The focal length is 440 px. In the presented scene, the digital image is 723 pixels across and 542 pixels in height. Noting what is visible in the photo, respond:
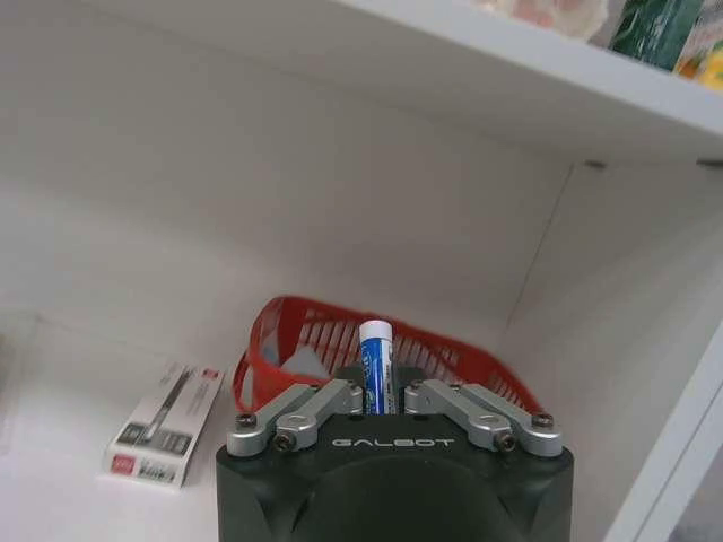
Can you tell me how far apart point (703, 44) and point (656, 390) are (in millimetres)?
201

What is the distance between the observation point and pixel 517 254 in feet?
1.547

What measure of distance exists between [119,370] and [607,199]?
1.584ft

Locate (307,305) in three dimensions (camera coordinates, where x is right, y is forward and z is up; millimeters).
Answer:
(-50, 460, -33)

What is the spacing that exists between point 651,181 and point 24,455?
1.621 feet

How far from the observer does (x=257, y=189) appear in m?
0.450

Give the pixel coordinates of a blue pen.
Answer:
(375, 364)

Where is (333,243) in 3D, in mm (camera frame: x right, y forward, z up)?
(-24, 465, 32)

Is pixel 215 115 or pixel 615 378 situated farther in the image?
pixel 215 115

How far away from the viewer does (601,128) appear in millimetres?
268

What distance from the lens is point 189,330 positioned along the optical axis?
0.487 meters

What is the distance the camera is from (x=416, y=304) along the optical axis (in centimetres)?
48.4

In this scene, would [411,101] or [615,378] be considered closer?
[615,378]

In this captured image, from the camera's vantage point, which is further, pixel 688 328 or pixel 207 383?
pixel 207 383

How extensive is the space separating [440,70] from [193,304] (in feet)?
1.153

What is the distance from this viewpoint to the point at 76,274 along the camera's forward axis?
46.9cm

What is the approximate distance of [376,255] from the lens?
1.541ft

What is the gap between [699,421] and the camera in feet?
0.824
